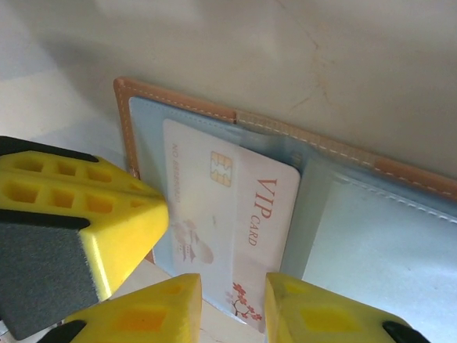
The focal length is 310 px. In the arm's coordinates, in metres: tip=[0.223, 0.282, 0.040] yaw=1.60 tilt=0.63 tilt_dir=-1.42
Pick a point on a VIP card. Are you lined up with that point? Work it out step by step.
VIP card: at (231, 203)
Where the gripper would land if lowered vertically: (268, 250)
Offset right in the picture: about -0.017 m
Offset up in the picture: about 0.014 m
Picture right, in the arm's axes = (cos(yaw), sin(yaw)) = (cos(1.60), sin(1.60)) = (-0.029, 1.000)
Picture up, in the arm's axes = (-sin(yaw), cos(yaw)) = (-1.000, -0.029)
Move = offset right * picture right + offset up * picture up = -0.017 * (-0.029, 1.000) + 0.014 * (-1.000, -0.029) = (-0.014, -0.017) m
Target = tip + move = (0.223, 0.282) + (-0.014, -0.017) = (0.209, 0.265) m
Distance to move = sqrt((-0.014)^2 + (-0.017)^2) = 0.022 m
Lined up (within 0.02 m)? 0.022 >= 0.02, so no
